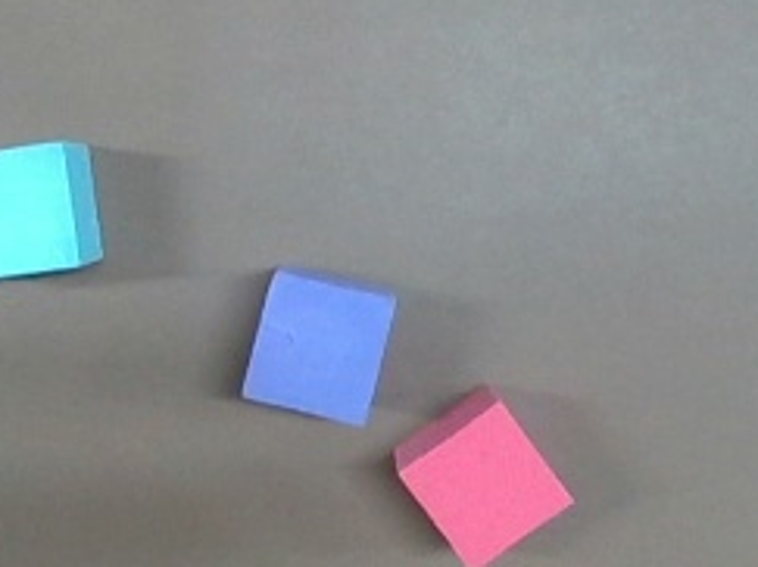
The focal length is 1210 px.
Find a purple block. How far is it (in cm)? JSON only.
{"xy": [319, 344], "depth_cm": 55.8}
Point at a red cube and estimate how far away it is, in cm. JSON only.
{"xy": [478, 478], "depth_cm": 56.6}
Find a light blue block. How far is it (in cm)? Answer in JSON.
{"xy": [17, 210], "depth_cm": 55.6}
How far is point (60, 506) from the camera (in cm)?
62.5
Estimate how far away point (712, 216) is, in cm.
61.4
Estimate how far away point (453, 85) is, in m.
0.610
